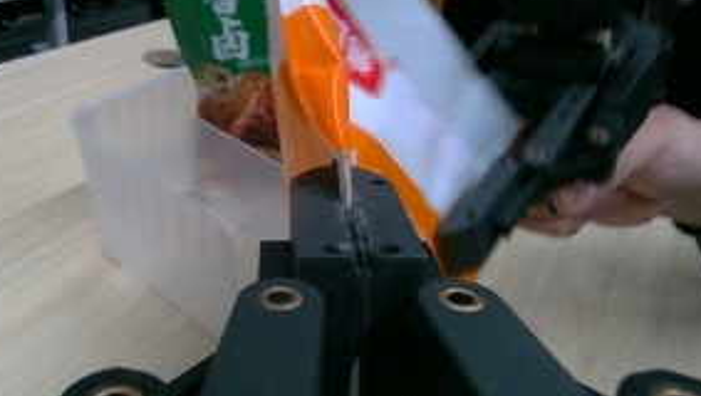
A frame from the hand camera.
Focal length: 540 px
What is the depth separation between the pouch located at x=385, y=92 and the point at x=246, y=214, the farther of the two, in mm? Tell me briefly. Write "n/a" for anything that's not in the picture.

189 mm more distance.

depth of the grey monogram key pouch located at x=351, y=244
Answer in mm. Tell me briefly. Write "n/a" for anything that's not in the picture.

n/a

